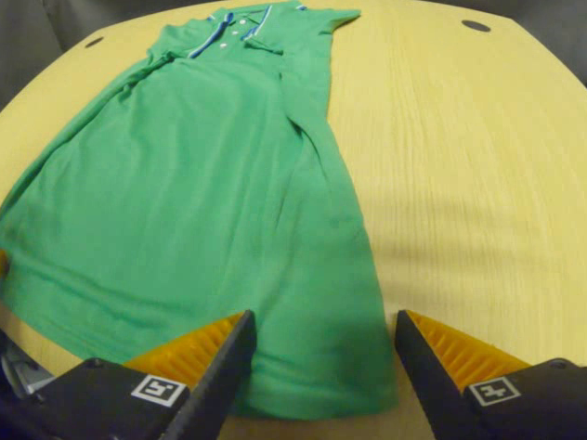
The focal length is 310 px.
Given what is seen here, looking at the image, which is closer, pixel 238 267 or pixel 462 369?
pixel 462 369

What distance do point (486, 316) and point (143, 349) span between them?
0.20m

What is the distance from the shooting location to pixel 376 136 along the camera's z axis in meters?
0.22

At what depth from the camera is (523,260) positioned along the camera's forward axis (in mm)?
150

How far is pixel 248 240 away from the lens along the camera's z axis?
18.0 cm

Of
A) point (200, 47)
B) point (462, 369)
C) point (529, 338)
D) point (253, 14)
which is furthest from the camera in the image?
point (253, 14)

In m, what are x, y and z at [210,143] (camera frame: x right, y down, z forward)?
(-0.069, -0.069, 0.226)

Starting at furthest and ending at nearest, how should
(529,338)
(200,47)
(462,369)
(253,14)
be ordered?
(253,14) > (200,47) > (529,338) > (462,369)

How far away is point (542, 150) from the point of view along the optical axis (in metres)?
0.19

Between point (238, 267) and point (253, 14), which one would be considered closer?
point (238, 267)

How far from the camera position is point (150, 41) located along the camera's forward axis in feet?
1.28

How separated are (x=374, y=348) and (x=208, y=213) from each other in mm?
138

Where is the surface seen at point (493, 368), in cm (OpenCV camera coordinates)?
(7.1, 6.6, 7.9)

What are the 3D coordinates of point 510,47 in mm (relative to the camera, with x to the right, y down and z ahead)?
(332, -298, 290)

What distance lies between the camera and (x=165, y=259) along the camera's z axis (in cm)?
17.8

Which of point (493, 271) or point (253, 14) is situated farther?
point (253, 14)

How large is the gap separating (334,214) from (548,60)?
1.556 ft

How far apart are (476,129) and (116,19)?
1035 mm

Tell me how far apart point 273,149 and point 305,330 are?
144mm

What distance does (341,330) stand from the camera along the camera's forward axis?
0.15 m

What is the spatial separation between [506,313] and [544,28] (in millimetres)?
695

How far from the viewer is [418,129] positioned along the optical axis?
216mm

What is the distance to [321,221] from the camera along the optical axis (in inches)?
7.13
